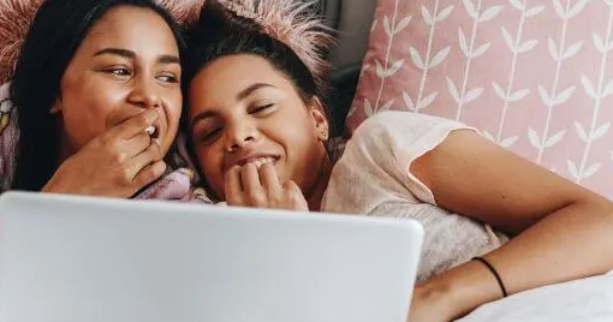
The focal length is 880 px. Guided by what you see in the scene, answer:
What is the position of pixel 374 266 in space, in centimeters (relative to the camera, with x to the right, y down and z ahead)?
(6, 9, 80)

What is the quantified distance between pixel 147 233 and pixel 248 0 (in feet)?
2.81

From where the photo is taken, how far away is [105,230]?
0.73m

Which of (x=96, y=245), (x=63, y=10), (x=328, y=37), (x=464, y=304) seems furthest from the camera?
(x=328, y=37)

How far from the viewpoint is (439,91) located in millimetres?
1484

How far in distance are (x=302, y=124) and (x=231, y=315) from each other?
1.90 feet

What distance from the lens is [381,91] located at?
5.00 feet

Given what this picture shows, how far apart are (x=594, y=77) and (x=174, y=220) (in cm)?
96

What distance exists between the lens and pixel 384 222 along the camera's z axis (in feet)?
2.52

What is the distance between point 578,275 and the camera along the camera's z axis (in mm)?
1195

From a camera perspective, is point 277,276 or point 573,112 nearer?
point 277,276

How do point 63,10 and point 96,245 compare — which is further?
point 63,10

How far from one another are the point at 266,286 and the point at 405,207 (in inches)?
19.5

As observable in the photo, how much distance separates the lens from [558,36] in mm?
1475

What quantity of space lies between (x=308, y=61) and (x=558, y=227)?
54 cm

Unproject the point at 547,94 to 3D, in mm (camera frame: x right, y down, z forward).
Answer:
(379, -109, 1478)

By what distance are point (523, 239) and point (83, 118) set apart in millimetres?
650

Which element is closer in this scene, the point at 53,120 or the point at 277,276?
the point at 277,276

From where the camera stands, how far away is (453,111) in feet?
4.84

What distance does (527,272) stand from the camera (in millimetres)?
1168

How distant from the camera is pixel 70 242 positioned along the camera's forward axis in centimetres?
73

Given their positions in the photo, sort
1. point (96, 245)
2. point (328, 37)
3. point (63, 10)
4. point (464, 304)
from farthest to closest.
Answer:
point (328, 37)
point (63, 10)
point (464, 304)
point (96, 245)

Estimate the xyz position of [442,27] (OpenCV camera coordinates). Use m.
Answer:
(0.22, -0.22, 1.49)
